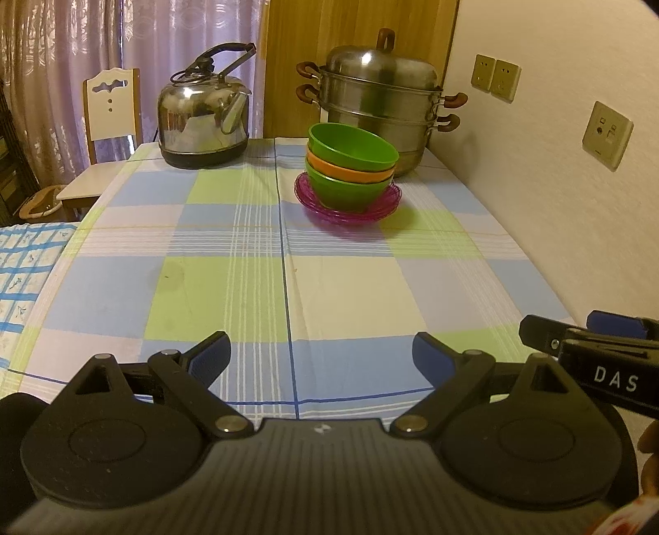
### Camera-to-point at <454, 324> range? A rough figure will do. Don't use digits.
Thirty-seven centimetres.

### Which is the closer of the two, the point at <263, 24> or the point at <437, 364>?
The point at <437, 364>.

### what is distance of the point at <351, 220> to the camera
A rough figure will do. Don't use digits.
Forty-seven centimetres.

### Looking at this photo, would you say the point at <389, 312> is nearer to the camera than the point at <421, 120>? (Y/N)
Y.

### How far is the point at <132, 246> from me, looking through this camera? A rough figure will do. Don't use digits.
Forty-two centimetres.

